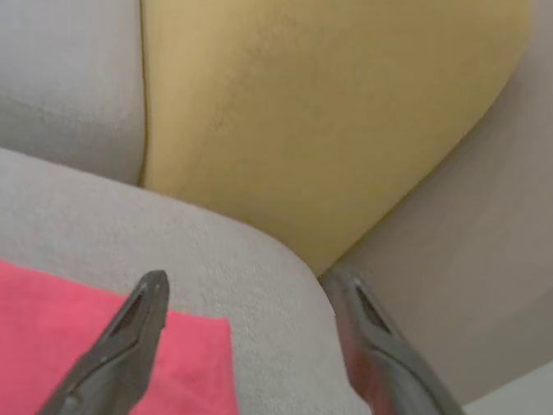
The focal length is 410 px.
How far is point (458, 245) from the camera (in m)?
0.49
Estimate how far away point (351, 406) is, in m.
0.30
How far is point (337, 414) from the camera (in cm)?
28.3
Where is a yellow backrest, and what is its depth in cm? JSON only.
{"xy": [309, 68], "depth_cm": 36.8}
